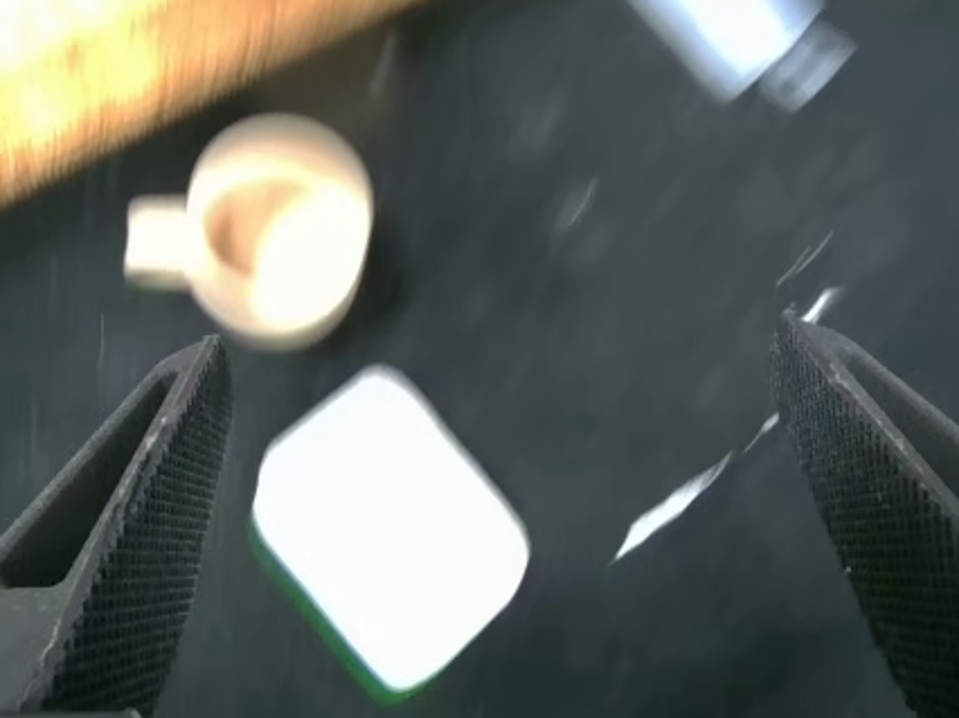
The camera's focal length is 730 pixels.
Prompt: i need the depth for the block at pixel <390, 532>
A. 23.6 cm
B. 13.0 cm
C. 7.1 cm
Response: A

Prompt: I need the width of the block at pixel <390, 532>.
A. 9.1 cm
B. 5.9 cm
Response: A

